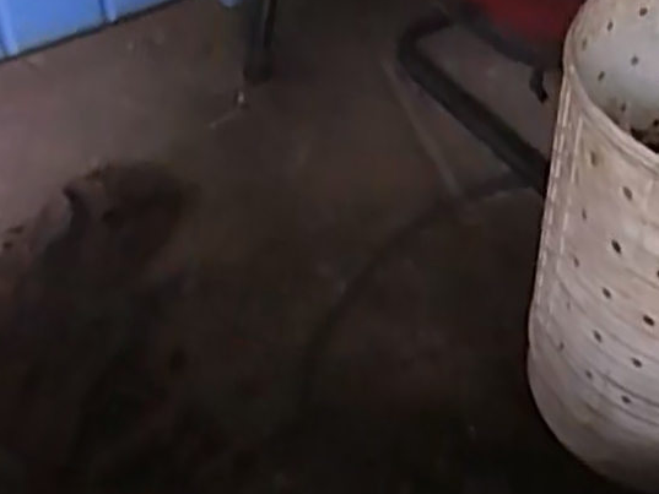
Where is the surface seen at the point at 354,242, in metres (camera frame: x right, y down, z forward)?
(0.026, -0.005, 1.027)

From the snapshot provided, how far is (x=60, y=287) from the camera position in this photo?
94.1cm

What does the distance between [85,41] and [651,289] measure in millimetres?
787

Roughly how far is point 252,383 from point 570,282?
0.340 metres

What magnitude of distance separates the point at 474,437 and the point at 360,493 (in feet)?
0.353

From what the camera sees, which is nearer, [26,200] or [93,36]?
[26,200]

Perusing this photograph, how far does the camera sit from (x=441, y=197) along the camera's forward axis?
105.9 cm

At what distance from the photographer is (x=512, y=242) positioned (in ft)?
3.230

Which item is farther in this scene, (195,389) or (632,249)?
(195,389)

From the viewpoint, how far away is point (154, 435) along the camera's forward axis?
0.872 m

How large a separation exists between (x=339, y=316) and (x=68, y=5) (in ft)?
1.592

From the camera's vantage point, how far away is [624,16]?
69.4 centimetres

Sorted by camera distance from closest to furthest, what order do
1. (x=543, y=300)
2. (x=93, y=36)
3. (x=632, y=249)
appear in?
1. (x=632, y=249)
2. (x=543, y=300)
3. (x=93, y=36)

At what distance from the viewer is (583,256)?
654 millimetres

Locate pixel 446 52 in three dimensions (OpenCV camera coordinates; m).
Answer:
(0.138, -0.231, 1.132)

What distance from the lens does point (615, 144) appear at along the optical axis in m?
0.564

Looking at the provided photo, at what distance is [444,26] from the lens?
1109 millimetres

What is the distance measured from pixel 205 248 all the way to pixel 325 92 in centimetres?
26.6

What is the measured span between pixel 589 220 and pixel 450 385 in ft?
1.022

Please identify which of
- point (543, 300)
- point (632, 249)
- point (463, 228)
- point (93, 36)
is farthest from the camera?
point (93, 36)

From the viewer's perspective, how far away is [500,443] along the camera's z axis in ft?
2.747

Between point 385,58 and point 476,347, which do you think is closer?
point 476,347

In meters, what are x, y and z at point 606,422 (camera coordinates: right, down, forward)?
(0.214, 0.136, 0.743)
